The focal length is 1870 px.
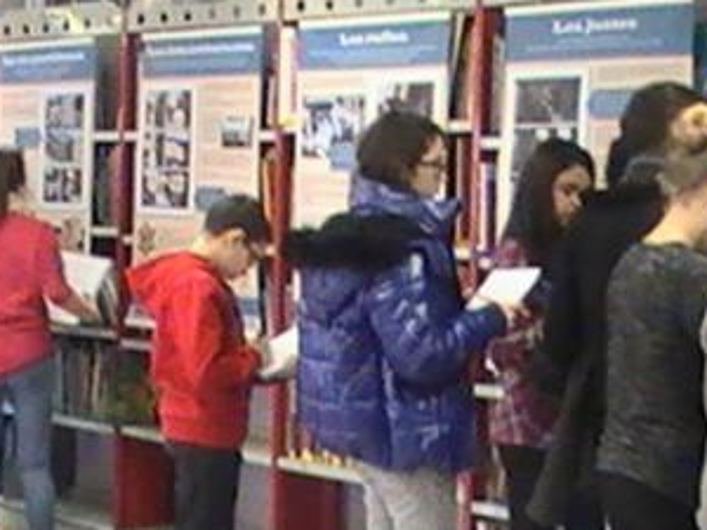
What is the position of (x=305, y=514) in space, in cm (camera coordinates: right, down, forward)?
(-17, 90, 680)

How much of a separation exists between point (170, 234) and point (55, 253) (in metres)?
0.63

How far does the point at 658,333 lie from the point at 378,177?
91cm

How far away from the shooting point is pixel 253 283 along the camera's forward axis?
6711 millimetres

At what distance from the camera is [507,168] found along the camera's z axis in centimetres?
575

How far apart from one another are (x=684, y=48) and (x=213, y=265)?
148cm

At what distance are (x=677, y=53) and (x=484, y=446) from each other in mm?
1447

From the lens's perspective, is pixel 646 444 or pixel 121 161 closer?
pixel 646 444

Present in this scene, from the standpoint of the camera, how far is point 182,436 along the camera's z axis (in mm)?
5422

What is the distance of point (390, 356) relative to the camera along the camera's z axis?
4549 millimetres

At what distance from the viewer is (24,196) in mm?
6917

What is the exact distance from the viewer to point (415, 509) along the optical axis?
461cm

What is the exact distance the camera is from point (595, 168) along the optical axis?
5198 millimetres

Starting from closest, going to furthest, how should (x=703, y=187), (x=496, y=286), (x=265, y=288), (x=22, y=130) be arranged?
(x=703, y=187) → (x=496, y=286) → (x=265, y=288) → (x=22, y=130)

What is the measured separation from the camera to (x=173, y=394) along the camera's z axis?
5.45 m

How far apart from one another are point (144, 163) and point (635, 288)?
11.6ft

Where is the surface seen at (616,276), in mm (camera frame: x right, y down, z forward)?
(577, 26, 4106)

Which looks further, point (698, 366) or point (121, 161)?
point (121, 161)

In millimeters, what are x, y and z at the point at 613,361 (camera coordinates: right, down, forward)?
(577, 214, 4144)

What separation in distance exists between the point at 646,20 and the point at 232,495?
1829 millimetres

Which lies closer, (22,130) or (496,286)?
(496,286)

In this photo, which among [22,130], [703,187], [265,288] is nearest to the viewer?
[703,187]

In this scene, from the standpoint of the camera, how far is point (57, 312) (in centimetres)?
724
